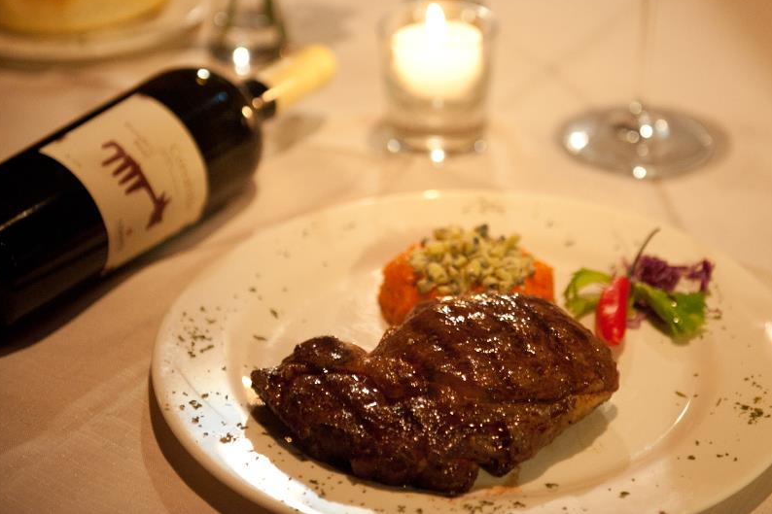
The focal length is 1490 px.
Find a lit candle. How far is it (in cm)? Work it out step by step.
Pixel: (438, 55)
Opposite edges: (392, 46), (482, 65)
Span in the image = sqrt((482 - 392)^2 + (65 - 46)^2) = 92 px
Actual span: about 5.2 cm
Depth = focal length * actual span / span in the image = 1490 * 5.2 / 92 = 84.2 cm
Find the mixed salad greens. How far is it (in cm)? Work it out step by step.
Pixel: (642, 296)
Opposite edges: (564, 300), (706, 292)
Span in the image = sqrt((706 - 564)^2 + (300 - 292)^2) = 142 px
Actual span: about 6.6 cm
Depth = focal length * actual span / span in the image = 1490 * 6.6 / 142 = 69.3 cm
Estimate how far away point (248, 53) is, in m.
0.959
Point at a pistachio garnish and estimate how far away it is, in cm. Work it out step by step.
Pixel: (470, 261)
Opposite edges: (409, 260), (534, 262)
Span in the image = sqrt((534 - 409)^2 + (262 - 260)^2) = 125 px
Actual span: about 5.7 cm
Depth = focal length * actual span / span in the image = 1490 * 5.7 / 125 = 67.9 cm
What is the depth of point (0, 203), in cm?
66.8
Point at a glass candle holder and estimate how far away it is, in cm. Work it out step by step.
Pixel: (438, 74)
Opposite edges: (434, 152), (439, 0)
Span in the image = sqrt((439 - 434)^2 + (152 - 0)^2) = 152 px
Actual span: about 8.7 cm
Depth = focal length * actual span / span in the image = 1490 * 8.7 / 152 = 85.3 cm
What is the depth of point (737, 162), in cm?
84.8
